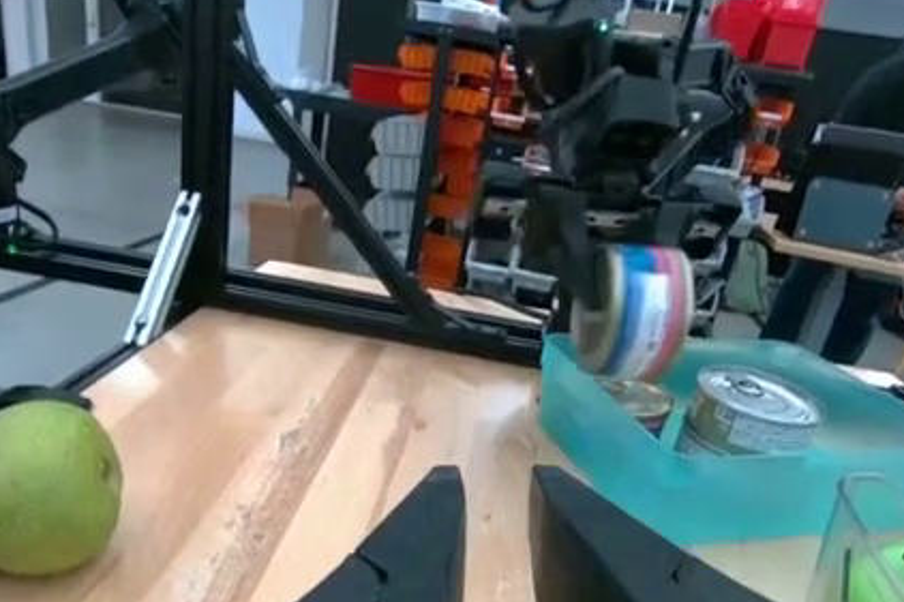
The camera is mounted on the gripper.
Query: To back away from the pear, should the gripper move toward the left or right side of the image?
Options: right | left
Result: right
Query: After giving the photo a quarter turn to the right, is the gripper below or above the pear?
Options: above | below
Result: below
